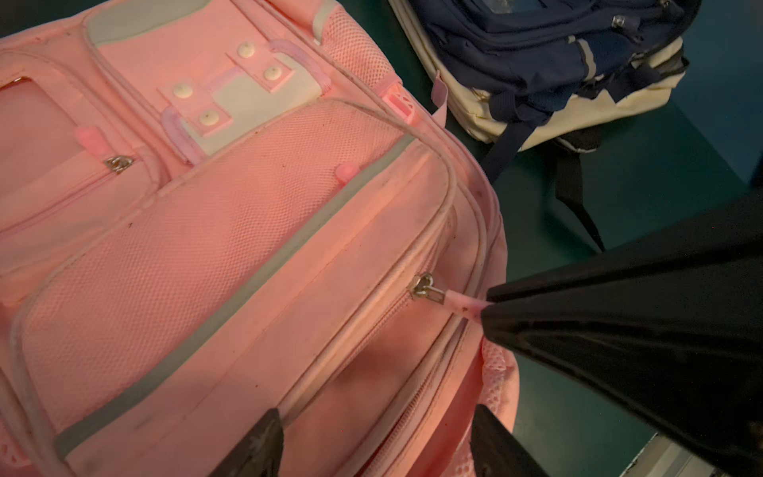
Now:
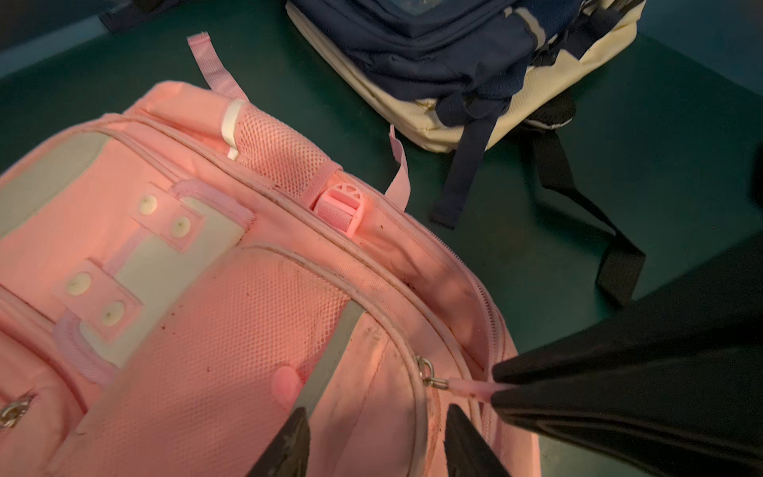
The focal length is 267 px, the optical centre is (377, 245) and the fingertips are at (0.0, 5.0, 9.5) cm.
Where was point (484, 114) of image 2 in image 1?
[527, 118]
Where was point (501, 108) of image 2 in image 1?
[542, 119]
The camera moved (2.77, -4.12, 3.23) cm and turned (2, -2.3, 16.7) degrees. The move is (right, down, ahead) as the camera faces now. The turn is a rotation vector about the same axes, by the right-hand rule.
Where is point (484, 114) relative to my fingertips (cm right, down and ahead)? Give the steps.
Match in image 1: (527, 118)
Lens distortion: small
Without the rotation = (527, 118) rotated by (-2, 2.3, -16.7) degrees = (496, 88)
Disparity in y = 88 - 114 = -26 px
Pixels from centre = 88 - 245 = -157 px
Depth = (focal length * move down - pixels from centre * move ahead) / disparity = (267 * (-4.12) - (-157) * 3.23) / (-26) = (-1100.04 - (-507.11)) / (-26) = -592.93 / (-26) = 22.8 cm
Right of the camera: about 9.1 cm
Down from the camera: about -10.5 cm
From the fingertips = (right, down, depth) - fingertips = (9.1, -10.5, 22.8) - (0.0, 5.0, 9.5) = (9.1, -15.5, 13.3) cm
Between the fingers? no
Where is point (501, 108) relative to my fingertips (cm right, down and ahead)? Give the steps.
Match in image 1: (542, 119)
Lens distortion: small
Without the rotation = (542, 119) rotated by (-2, 2.3, -16.7) degrees = (511, 84)
Disparity in y = 84 - 108 = -24 px
Pixels from centre = 84 - 245 = -161 px
Depth = (focal length * move down - pixels from centre * move ahead) / disparity = (267 * (-4.12) - (-161) * 3.23) / (-24) = (-1100.04 - (-520.03)) / (-24) = -580.01 / (-24) = 24.2 cm
Right of the camera: about 11.3 cm
Down from the camera: about -11.6 cm
From the fingertips = (right, down, depth) - fingertips = (11.3, -11.6, 24.2) - (0.0, 5.0, 9.5) = (11.3, -16.6, 14.7) cm
Between the fingers? no
